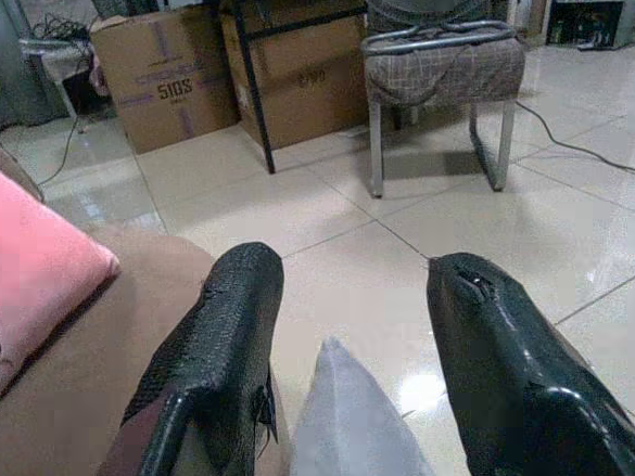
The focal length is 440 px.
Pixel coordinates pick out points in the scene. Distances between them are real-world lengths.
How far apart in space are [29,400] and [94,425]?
7.7 cm

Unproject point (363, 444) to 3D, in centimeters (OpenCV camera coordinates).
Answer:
(3.6, 16.4, 35.0)

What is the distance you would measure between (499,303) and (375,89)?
114.6 centimetres

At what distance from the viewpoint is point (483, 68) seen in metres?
1.08

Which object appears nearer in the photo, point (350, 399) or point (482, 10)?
point (350, 399)

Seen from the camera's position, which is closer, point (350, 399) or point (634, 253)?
point (350, 399)

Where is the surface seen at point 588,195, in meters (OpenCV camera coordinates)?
(0.744, -0.116, 1.203)

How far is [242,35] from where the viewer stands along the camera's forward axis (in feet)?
4.38

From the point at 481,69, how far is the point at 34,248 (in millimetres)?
1030

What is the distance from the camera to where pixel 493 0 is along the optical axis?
1.23m

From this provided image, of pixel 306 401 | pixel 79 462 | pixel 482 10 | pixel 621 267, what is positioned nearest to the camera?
pixel 79 462

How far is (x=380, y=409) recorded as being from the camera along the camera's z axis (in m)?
0.39

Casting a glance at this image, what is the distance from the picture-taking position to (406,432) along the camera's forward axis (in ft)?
1.28

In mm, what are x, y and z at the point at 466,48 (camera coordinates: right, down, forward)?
(370, -473, 1093)

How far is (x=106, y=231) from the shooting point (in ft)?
2.31

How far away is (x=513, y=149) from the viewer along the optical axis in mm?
1474

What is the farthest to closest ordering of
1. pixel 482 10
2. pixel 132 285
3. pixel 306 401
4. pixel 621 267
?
pixel 482 10 → pixel 621 267 → pixel 132 285 → pixel 306 401

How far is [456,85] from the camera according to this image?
1106mm

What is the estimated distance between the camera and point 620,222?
109.3 cm

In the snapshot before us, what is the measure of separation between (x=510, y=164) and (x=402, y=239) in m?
0.51

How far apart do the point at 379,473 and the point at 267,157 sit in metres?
1.32

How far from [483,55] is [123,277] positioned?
97.1 cm

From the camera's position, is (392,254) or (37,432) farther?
(392,254)
